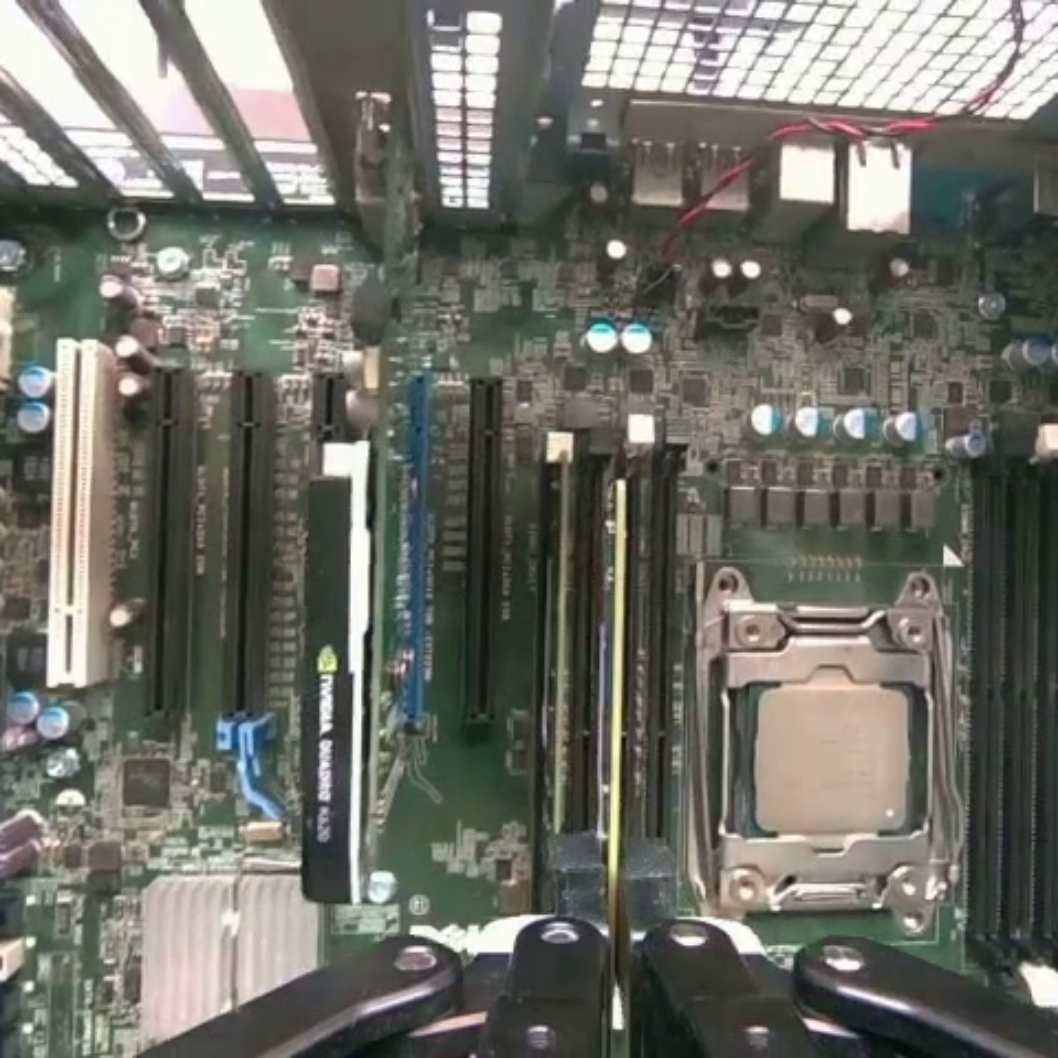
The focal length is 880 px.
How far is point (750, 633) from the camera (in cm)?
23.9
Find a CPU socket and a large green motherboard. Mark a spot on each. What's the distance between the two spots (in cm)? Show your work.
CPU socket: at (823, 717), depth ≈ 23.8 cm
Large green motherboard: at (162, 871), depth ≈ 22.8 cm
Difference in the image plane ≈ 18.1 cm
Depth difference = 23.8 - 22.8 = 1.0 cm
Distance = √(difference in the image plane² + depth difference²) = √(18.1² + 1.0²) = 18.1 cm
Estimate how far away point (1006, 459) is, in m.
0.241
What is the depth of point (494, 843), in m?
0.236
